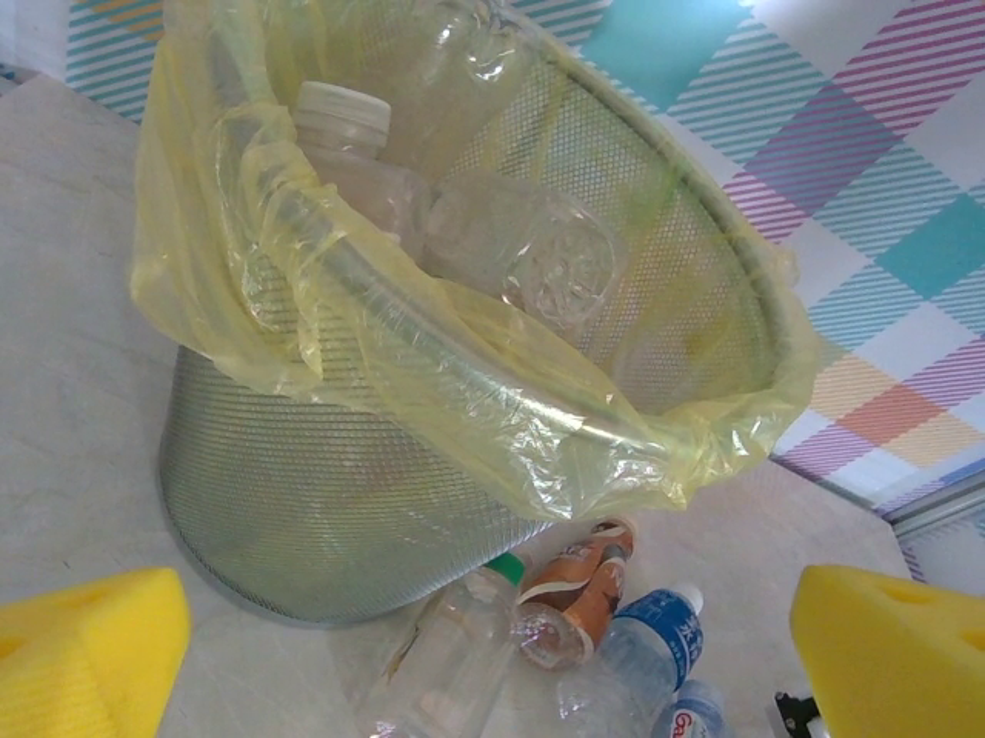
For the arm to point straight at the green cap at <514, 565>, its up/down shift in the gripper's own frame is 225mm down.
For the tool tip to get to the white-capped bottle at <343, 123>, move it 59mm left, 55mm up and 203mm forward.
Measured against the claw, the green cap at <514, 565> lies right.
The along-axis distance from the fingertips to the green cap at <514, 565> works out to 242mm.
